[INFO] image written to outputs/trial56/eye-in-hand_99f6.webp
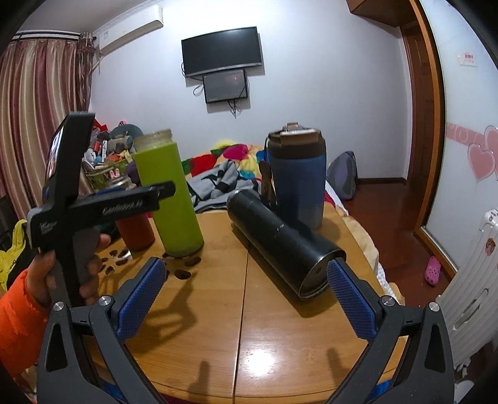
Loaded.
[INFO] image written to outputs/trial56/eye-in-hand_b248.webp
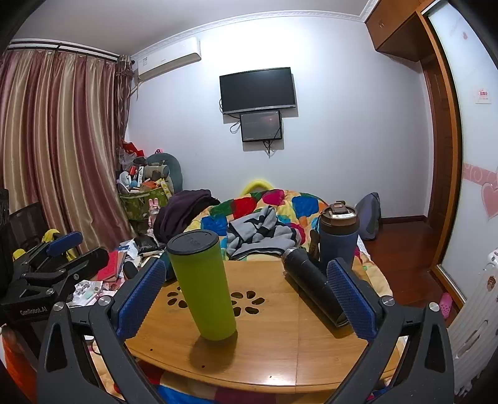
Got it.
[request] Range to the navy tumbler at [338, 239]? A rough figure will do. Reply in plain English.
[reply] The z-distance from the camera to the navy tumbler at [338, 239] is 32 cm.
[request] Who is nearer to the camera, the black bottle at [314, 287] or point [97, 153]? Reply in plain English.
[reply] Out of the black bottle at [314, 287] and point [97, 153], closest to the camera is the black bottle at [314, 287].
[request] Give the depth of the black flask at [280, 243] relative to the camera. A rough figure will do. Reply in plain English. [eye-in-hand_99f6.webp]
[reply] The picture puts the black flask at [280, 243] at a depth of 19 cm.
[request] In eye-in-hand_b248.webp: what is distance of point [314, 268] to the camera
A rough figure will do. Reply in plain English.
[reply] From where the picture was taken, point [314, 268] is about 33 cm away.
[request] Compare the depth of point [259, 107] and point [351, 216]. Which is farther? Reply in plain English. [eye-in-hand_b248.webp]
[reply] Between point [351, 216] and point [259, 107], the one that lies farther from the camera is point [259, 107].
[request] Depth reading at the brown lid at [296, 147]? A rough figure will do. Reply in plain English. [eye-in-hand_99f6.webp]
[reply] The brown lid at [296, 147] has a depth from the camera of 22 cm.
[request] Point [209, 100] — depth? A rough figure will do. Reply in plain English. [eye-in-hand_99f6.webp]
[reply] The distance from the camera to point [209, 100] comes out to 160 cm.
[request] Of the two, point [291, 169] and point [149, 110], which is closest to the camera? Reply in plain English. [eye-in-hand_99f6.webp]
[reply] From the camera's viewpoint, the closer of point [291, 169] and point [149, 110] is point [291, 169].
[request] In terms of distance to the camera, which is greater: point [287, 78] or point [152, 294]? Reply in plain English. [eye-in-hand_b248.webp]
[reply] Of the pair point [287, 78] and point [152, 294], the one farther out is point [287, 78].
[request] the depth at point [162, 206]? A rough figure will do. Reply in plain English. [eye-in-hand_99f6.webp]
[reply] Measured from the camera, point [162, 206] is 24 cm away.
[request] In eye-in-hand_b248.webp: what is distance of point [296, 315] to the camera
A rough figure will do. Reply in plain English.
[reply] The z-distance from the camera to point [296, 315] is 29 cm.
